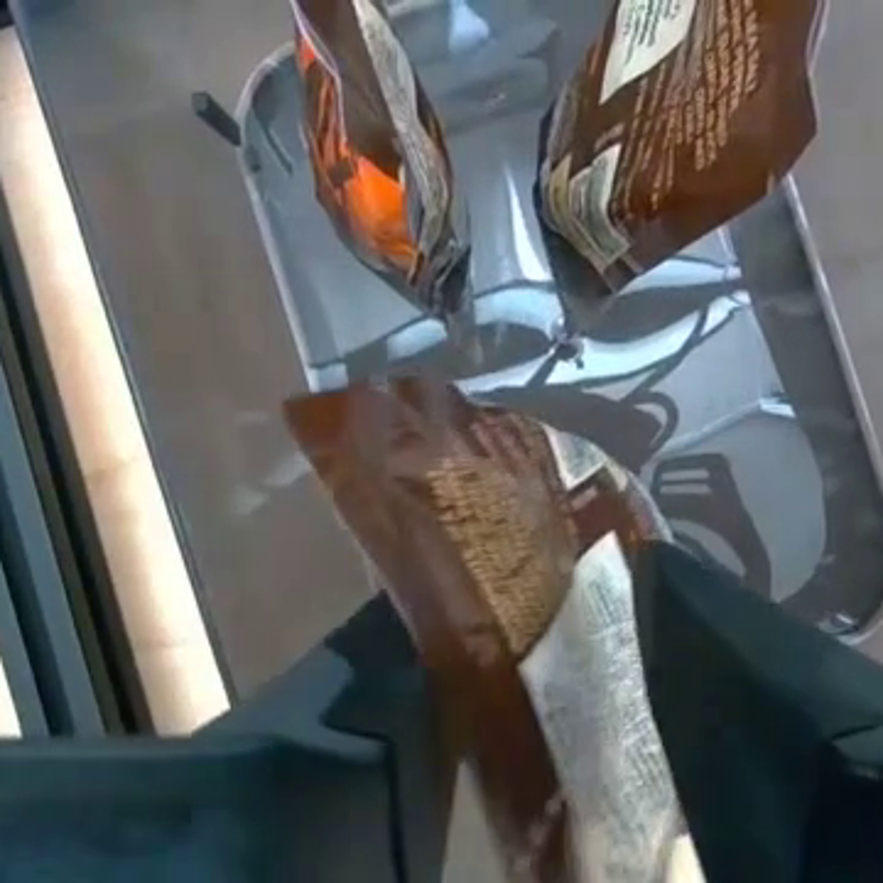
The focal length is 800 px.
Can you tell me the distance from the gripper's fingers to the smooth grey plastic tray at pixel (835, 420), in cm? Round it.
11 centimetres.
